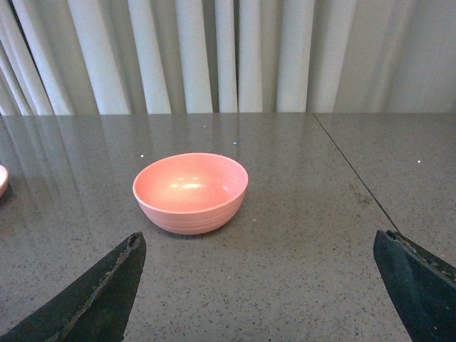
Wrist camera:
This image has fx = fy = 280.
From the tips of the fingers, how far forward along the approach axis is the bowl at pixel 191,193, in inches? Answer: 9.7 inches
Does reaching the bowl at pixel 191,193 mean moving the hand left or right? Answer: left
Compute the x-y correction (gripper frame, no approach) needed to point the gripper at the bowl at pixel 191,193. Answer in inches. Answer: left by 2.3 inches and down by 5.8 inches
